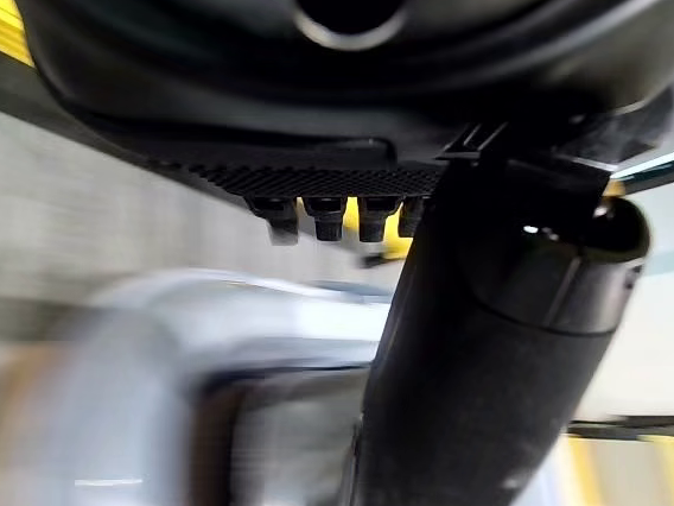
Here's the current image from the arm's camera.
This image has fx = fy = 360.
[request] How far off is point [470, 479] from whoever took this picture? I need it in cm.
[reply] 7.9 centimeters.
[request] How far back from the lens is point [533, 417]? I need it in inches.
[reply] 2.8 inches.
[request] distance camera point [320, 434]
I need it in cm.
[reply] 15.8 centimeters.
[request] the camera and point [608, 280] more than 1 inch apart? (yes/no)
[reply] Yes.
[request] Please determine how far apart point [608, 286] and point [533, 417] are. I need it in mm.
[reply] 32 millimeters.
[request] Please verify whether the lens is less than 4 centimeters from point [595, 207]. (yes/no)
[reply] No.
